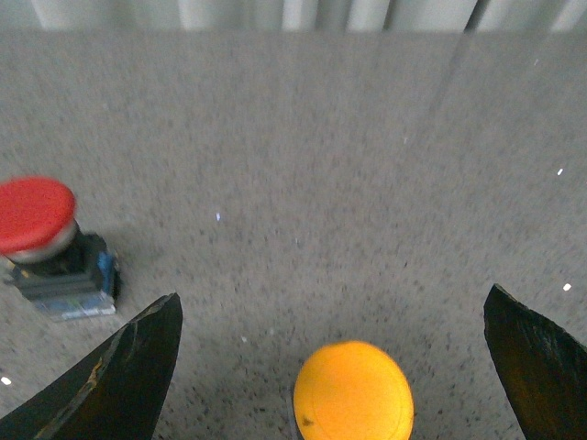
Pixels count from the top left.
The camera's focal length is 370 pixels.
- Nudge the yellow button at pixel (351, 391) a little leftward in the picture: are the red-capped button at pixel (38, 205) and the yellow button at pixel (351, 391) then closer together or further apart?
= closer together
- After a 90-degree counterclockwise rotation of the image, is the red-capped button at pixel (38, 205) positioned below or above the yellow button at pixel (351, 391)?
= below
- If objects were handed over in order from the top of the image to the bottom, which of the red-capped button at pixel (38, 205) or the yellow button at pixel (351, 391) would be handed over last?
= the yellow button
